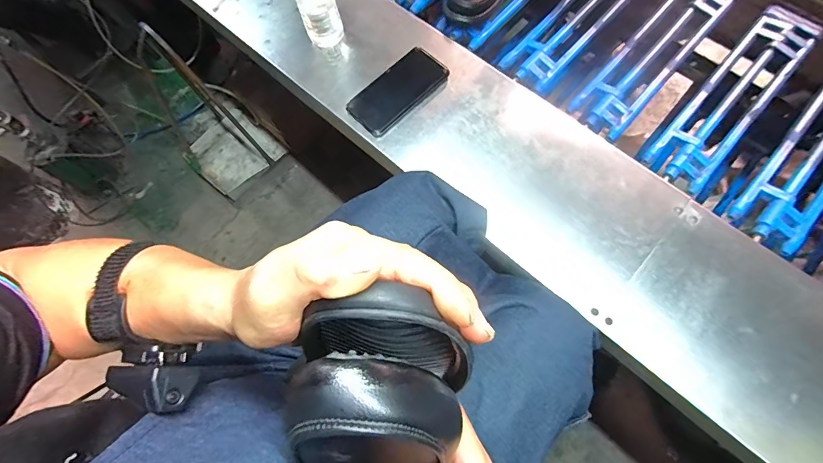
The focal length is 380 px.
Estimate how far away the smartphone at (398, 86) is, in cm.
60.8
